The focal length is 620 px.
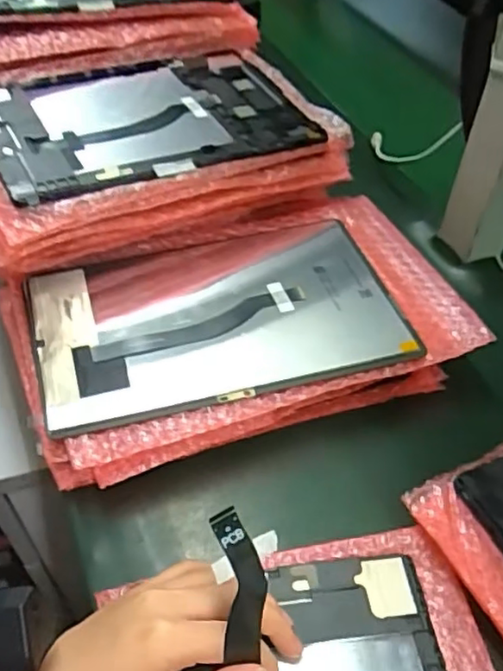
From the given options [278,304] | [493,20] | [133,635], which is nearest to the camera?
[133,635]

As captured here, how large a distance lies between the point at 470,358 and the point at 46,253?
1.023ft

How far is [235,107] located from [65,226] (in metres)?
0.19

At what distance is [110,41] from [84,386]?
0.33 meters

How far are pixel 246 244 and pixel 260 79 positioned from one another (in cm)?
15.9

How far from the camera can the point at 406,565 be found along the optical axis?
0.34 meters

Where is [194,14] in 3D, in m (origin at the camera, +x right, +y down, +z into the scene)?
(-0.053, -0.271, 0.606)

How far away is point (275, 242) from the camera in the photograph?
0.53m

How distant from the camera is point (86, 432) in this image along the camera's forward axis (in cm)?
36.9

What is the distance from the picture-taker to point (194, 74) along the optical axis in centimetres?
57.8

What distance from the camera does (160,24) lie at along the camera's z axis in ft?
1.96

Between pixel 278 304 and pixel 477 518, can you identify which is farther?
pixel 278 304

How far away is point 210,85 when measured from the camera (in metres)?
0.57

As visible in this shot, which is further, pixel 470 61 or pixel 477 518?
pixel 470 61

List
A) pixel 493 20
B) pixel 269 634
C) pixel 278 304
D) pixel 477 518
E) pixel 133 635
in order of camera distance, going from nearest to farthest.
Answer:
pixel 133 635 < pixel 269 634 < pixel 477 518 < pixel 278 304 < pixel 493 20

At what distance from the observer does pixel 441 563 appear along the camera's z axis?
34.2 centimetres

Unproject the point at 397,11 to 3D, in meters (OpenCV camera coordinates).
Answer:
(0.219, -0.476, 1.075)

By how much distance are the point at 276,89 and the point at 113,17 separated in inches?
5.95

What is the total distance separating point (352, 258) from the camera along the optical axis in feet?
1.61

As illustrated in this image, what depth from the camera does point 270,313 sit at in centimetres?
44.9

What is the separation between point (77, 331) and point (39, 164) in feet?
0.42

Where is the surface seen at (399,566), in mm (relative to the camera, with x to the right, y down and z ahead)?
(84, 134, 341)
